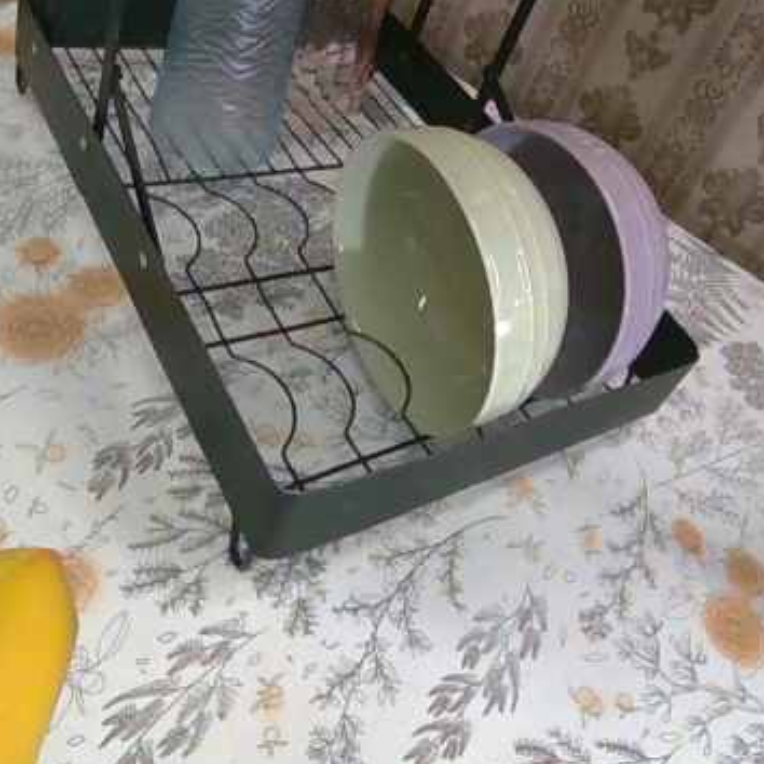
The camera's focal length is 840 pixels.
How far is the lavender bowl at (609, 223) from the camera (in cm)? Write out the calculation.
Real size ≈ 13.1 cm
Edges: (560, 124), (614, 373)
Size in the image = √((614 - 560)² + (373 - 124)²) = 255 px
Depth = focal length · real size / size in the image = 840 · 13.1 / 255 = 43.2 cm
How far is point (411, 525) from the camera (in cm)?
42.5
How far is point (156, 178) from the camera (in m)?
0.518
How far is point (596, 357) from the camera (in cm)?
42.8
